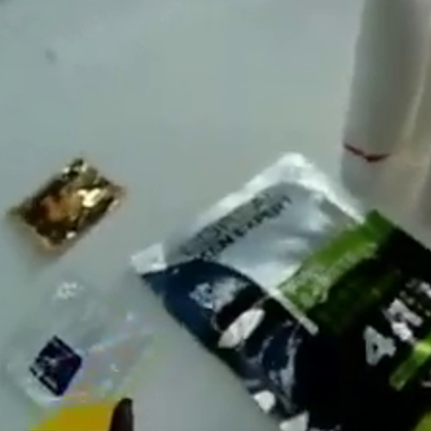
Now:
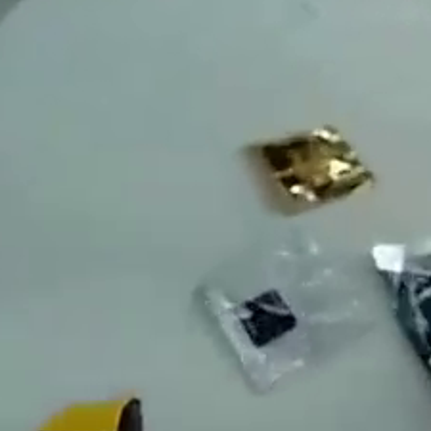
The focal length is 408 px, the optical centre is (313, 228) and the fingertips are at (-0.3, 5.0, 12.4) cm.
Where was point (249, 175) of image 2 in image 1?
[13, 238]
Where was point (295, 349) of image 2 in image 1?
[90, 384]
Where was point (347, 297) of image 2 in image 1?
[122, 315]
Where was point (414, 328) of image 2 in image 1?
[193, 318]
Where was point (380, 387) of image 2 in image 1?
[179, 389]
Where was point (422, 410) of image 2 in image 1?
[229, 395]
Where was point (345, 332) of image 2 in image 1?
[129, 349]
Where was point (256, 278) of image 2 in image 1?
[39, 332]
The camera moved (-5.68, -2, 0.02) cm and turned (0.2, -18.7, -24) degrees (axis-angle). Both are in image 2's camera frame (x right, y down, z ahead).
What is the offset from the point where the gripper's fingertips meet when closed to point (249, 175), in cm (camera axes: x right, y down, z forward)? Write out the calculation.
Match in image 1: (13, 238)
Lens distortion: too large to triangulate
Depth by eye ≈ 24.0 cm
Right of the camera = (x − centre x) × depth ÷ focal length = (249 − 313) × 24.0 ÷ 408 = -3.8 cm
Down from the camera = (y − centre y) × depth ÷ focal length = (175 − 228) × 24.0 ÷ 408 = -3.1 cm
From the fingertips = (right, down, depth) − fingertips = (-3.8, -3.1, 24.0) − (-0.3, 5.0, 12.4) = (-3.5, -8.1, 11.6) cm
Between the fingers? no
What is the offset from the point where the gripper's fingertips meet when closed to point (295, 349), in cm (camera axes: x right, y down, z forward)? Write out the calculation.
Match in image 1: (90, 384)
Lens distortion: too large to triangulate
Depth by eye ≈ 17.5 cm
Right of the camera ≈ -0.8 cm
Down from the camera ≈ 5.4 cm
From the fingertips = (right, down, depth) − fingertips = (-0.8, 5.4, 17.5) − (-0.3, 5.0, 12.4) = (-0.5, 0.4, 5.1) cm
Between the fingers? no
